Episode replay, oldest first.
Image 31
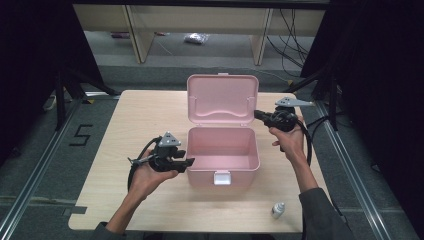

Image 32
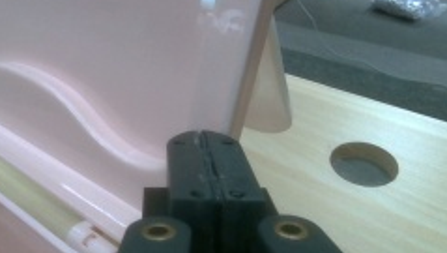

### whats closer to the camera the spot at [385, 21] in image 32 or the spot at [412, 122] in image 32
the spot at [412, 122] in image 32

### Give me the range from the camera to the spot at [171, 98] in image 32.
roughly 164mm

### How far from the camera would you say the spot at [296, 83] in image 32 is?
roughly 428mm

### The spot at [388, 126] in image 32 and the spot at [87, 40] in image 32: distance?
roughly 281mm

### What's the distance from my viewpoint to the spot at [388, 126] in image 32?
roughly 372mm

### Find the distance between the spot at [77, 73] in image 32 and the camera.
roughly 185mm

